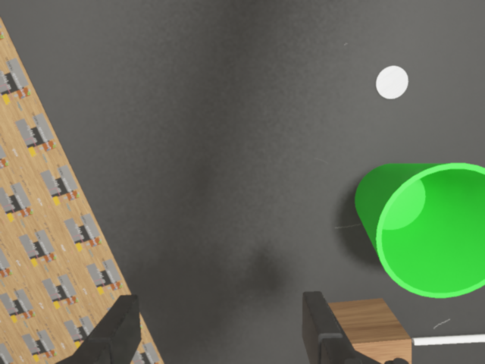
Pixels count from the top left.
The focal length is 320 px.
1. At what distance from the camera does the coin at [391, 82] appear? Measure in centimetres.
25 centimetres
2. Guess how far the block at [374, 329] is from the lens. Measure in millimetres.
254 millimetres
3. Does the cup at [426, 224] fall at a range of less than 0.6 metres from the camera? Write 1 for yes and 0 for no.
1
